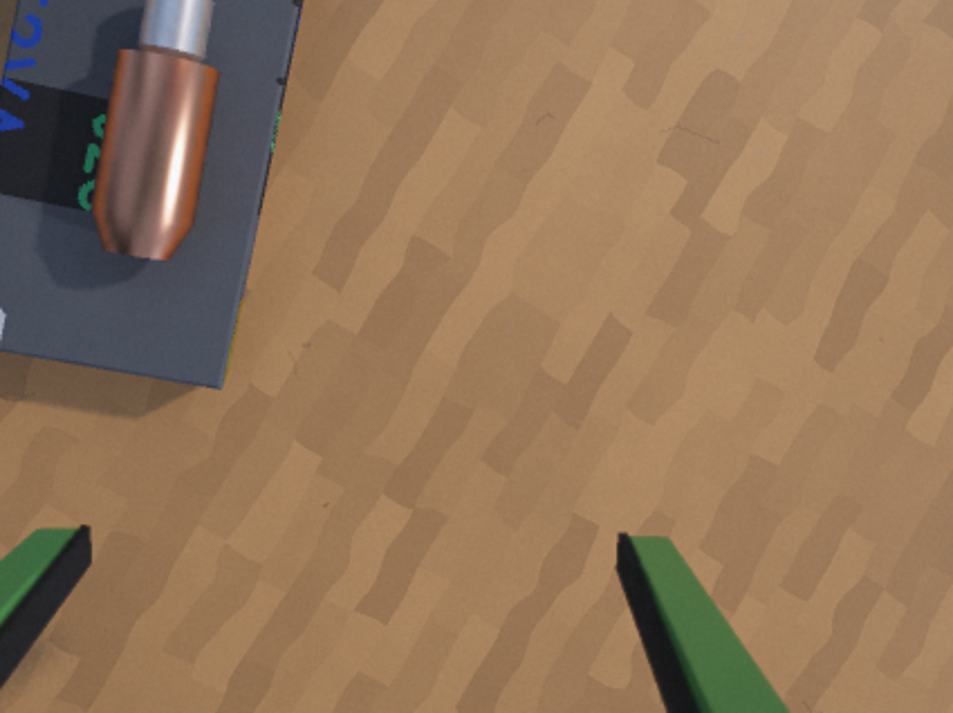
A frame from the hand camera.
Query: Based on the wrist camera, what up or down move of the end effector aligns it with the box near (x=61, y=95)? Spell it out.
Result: five centimetres up
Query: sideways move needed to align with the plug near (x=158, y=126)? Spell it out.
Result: four centimetres to the left
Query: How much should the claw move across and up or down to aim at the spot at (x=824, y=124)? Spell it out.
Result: ten centimetres to the right, then five centimetres up
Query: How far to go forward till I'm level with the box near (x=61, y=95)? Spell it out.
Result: eight centimetres
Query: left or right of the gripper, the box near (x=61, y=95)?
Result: left
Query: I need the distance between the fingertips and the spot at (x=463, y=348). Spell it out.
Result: ten centimetres
